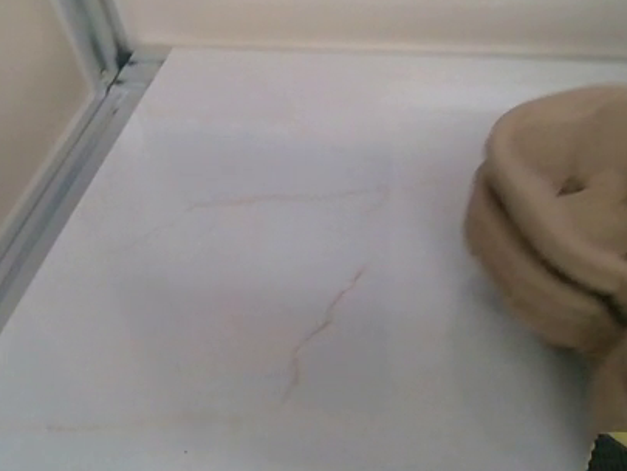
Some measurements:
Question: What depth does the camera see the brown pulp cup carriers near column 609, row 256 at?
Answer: 24 cm.

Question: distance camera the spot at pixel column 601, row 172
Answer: 31 cm.

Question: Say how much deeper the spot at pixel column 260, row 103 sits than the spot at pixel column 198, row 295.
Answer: 12 cm.

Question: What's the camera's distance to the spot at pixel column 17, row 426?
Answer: 31 cm.

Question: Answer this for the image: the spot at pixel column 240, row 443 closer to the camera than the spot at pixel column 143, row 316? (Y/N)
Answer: Y.

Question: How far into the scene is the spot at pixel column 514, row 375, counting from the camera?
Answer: 31 cm.

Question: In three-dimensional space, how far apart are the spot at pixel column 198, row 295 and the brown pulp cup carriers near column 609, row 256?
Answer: 22 cm.

